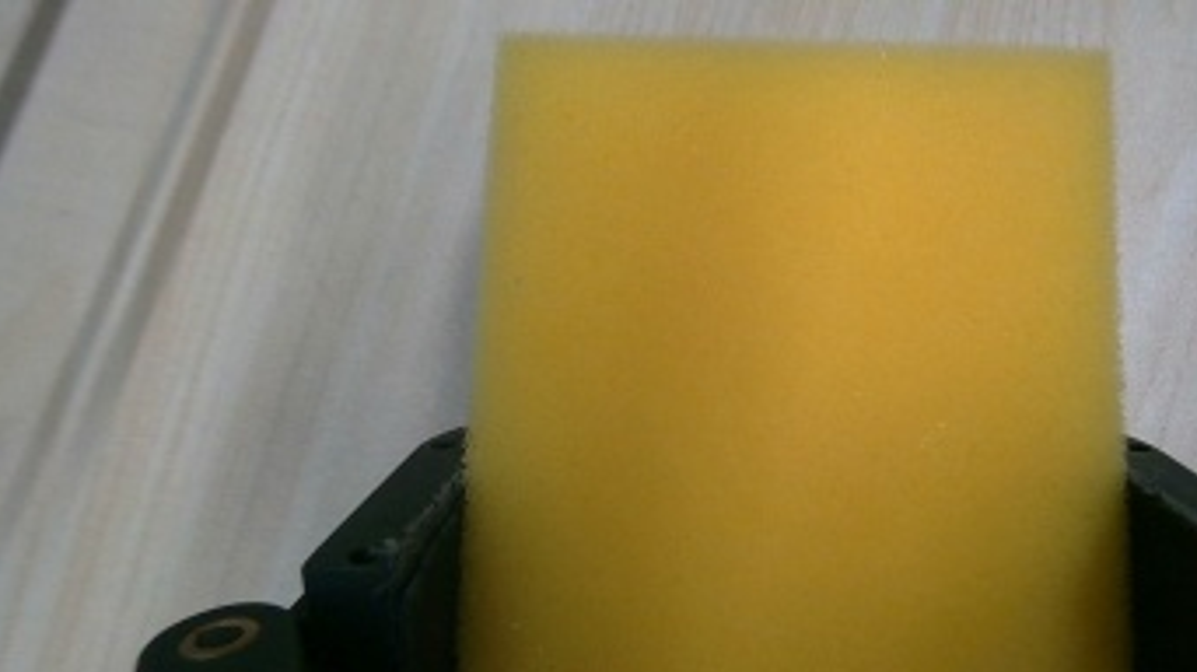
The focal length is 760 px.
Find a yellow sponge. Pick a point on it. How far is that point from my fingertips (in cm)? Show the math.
Where the fingertips would meet: at (775, 470), depth ≈ 11.4 cm
Yellow sponge: at (796, 638), depth ≈ 7.3 cm
Ahead = object depth − fingertip depth = 7.3 − 11.4 = -4.1 cm
Right of the fingertips ≈ -0.1 cm
Down from the fingertips ≈ 1.3 cm
Distance = √(ahead² + right² + down²) = √((-4.1)² + (-0.1)² + 1.3²) = 4.3 cm
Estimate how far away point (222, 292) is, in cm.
12.3
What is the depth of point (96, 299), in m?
0.123
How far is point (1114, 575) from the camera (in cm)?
7.7
